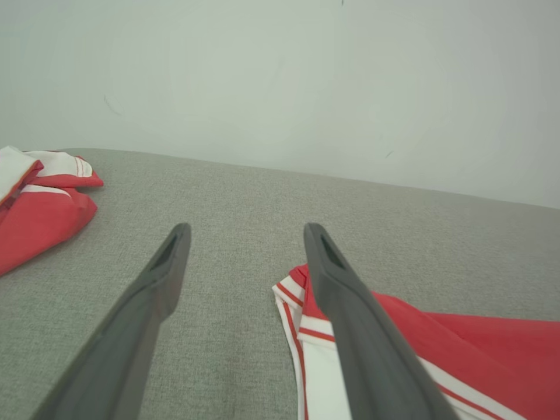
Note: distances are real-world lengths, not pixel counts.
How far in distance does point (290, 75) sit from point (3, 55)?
0.513 meters

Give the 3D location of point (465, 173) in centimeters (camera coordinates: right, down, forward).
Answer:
(39.5, -7.9, 65.1)

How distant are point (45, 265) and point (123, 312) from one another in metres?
0.204

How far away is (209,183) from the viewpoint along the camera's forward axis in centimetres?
34.8

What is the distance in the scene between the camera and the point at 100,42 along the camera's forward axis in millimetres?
431

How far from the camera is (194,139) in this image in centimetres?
54.1

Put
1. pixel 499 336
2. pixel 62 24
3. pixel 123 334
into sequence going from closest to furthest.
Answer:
pixel 123 334, pixel 499 336, pixel 62 24

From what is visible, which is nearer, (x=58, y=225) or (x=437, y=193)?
(x=58, y=225)

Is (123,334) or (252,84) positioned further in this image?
(252,84)

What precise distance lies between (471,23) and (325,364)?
584 mm

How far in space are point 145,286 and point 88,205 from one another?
0.736ft

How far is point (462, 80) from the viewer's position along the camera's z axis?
53.8 cm

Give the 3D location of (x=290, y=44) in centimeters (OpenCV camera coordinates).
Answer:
(1.8, -27.9, 47.3)

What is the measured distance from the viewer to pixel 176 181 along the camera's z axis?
33.8 centimetres

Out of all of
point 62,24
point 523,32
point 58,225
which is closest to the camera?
point 58,225

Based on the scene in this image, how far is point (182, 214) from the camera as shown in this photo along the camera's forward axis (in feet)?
0.936

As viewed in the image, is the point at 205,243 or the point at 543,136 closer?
the point at 205,243

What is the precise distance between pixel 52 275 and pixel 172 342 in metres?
0.113

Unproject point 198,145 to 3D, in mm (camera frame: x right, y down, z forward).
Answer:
(-164, -129, 549)

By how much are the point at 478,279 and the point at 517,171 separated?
0.506 metres

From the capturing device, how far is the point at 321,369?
0.594ft

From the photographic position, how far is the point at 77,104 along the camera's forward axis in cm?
48.0

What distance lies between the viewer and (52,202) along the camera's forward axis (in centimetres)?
22.1
